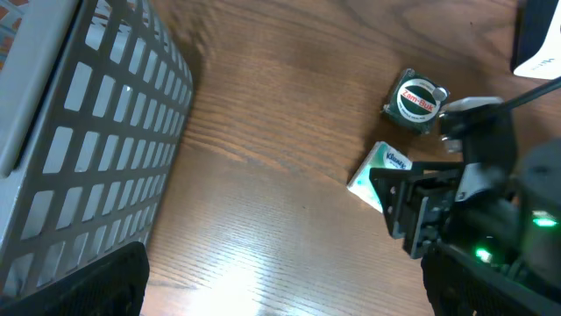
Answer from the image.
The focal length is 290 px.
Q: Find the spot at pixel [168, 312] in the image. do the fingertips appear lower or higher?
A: Higher
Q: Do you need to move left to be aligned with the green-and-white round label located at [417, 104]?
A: No
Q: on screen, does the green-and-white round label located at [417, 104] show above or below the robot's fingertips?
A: Above
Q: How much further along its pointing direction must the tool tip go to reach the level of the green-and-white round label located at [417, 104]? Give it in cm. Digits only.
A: 28.3
